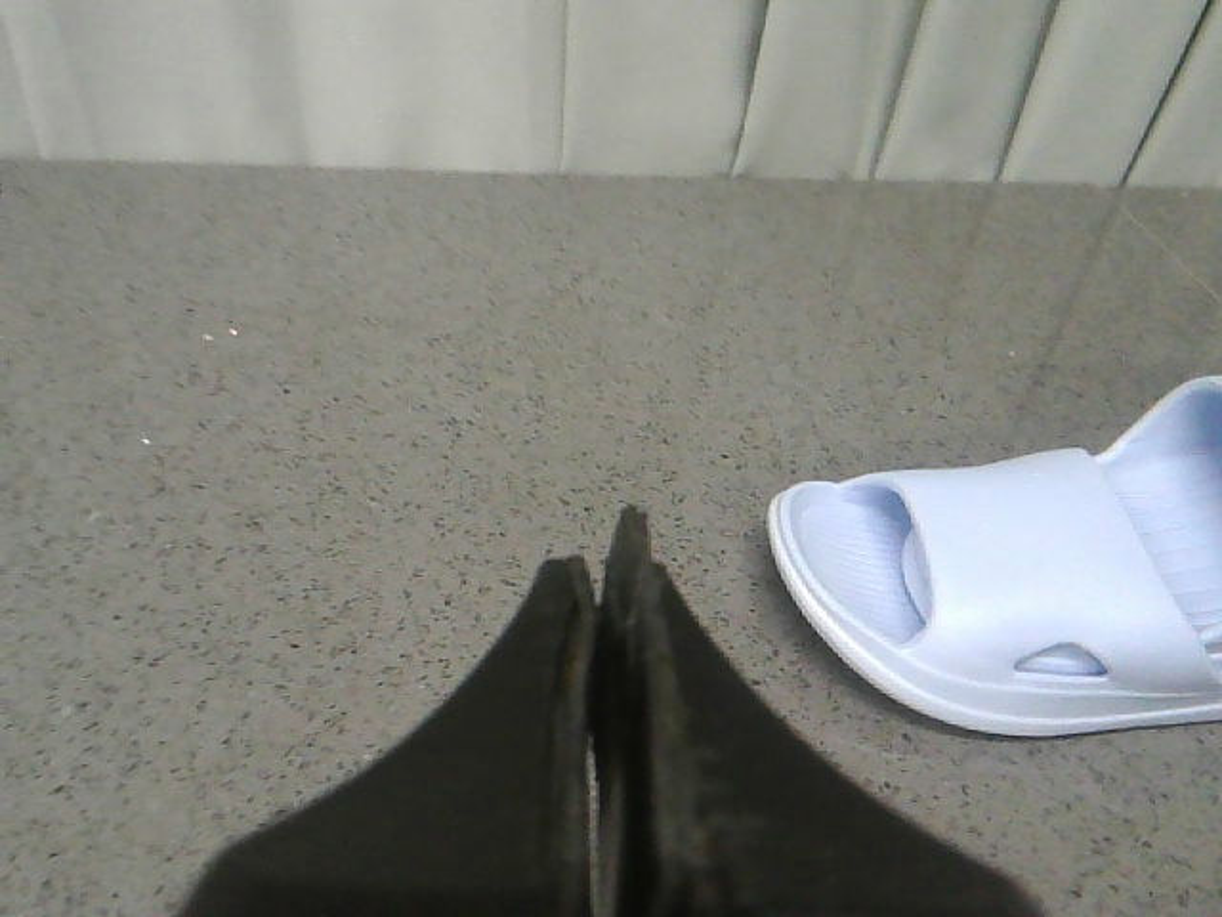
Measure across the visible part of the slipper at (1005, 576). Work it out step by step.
Real size: about 9.7 cm
Opposite edges: (995, 462), (1021, 734)
Size in pixels = sqrt((1021 - 995)^2 + (734 - 462)^2) = 273 px
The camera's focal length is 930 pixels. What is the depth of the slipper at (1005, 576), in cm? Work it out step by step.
Distance = focal length * real size / size in pixels = 930 * 9.7 / 273 = 33.0 cm
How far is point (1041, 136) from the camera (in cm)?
64.9
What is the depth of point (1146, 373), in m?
0.50
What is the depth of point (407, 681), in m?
0.33
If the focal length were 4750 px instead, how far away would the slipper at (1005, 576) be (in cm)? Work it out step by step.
Distance = focal length * real size / size in pixels = 4750 * 9.7 / 273 = 168.8 cm
